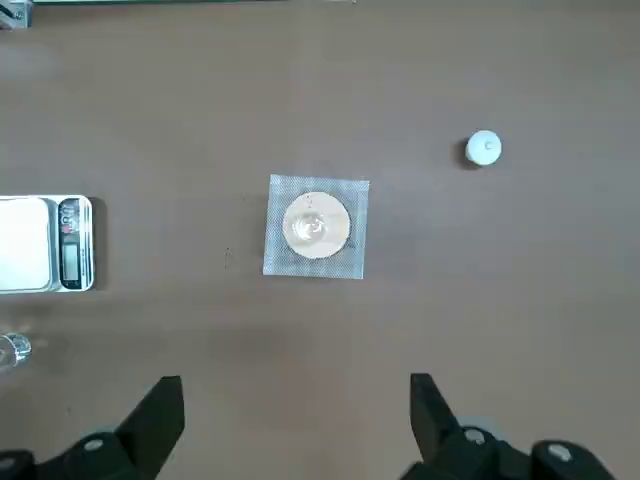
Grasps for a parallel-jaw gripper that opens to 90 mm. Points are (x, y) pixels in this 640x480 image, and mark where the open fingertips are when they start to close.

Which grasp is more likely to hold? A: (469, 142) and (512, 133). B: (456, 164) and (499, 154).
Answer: B

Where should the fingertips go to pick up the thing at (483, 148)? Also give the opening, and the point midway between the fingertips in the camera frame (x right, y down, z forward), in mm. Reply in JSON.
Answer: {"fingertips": [[466, 131], [487, 171]], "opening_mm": 70, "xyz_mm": [242, -140, 601]}

